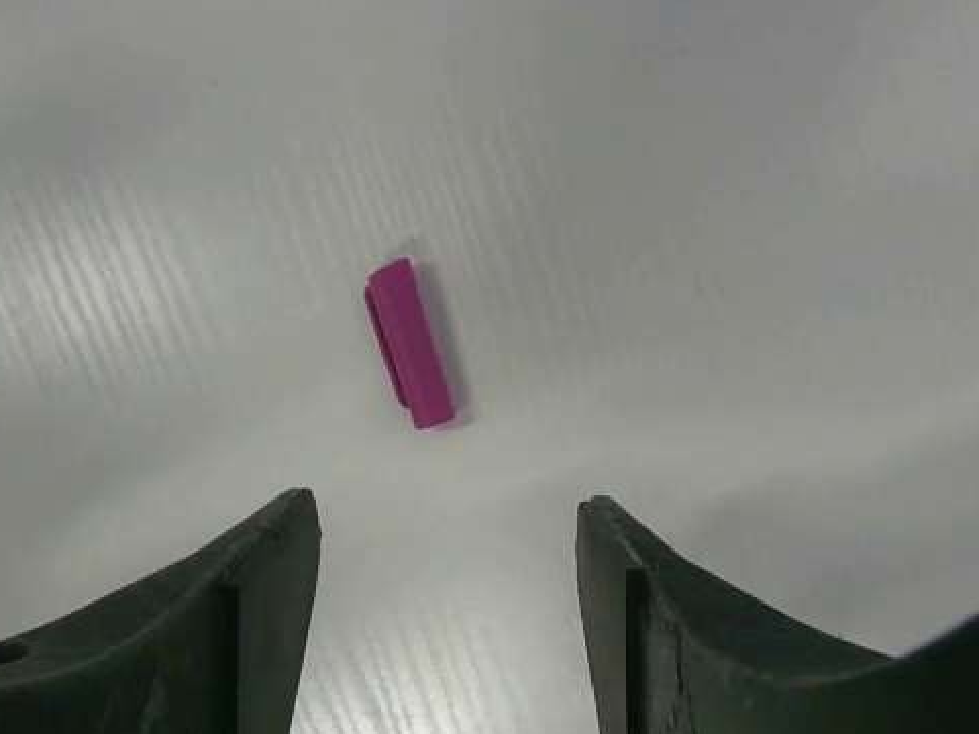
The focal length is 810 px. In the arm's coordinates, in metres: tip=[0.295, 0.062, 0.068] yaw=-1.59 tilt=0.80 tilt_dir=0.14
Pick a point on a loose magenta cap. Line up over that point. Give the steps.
Loose magenta cap: at (410, 343)
Where the gripper would land: (503, 455)
Gap right in the image ≈ -0.022 m
Gap up in the image ≈ 0.029 m
Image right, in the arm's axes = (cos(yaw), sin(yaw)) = (cos(-1.59), sin(-1.59)) = (-0.019, -1.000)
Image up, in the arm's axes = (-sin(yaw), cos(yaw)) = (1.000, -0.019)
Move = gap right × image right + gap up × image up = -0.022 × (-0.019, -1.000) + 0.029 × (1.000, -0.019) = (0.029, 0.021) m
New position = tip + move = (0.295, 0.062) + (0.029, 0.021) = (0.324, 0.083) m
Length of the move = √(0.029² + 0.021²) = 0.036 m
Already lined up (within 0.02 m)? 0.036 ≥ 0.02, so no
